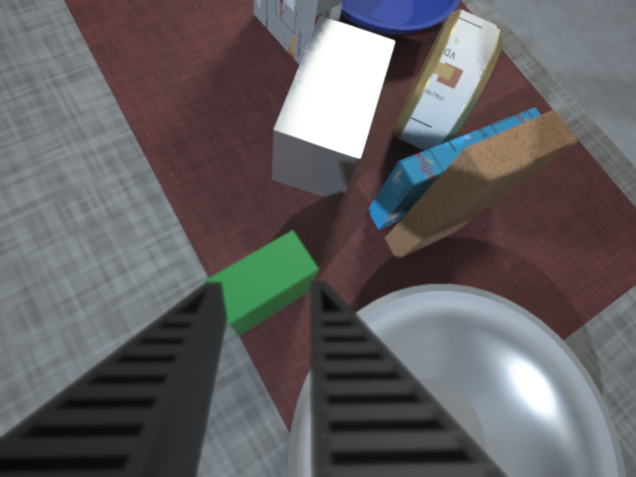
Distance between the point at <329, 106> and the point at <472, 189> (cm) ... 9.9 cm
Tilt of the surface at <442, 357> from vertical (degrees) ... 64°
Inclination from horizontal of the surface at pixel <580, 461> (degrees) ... 55°
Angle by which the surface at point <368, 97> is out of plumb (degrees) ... 90°
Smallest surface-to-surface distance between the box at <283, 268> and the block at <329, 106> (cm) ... 5.3 cm
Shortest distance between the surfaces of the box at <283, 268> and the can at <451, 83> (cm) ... 10.7 cm
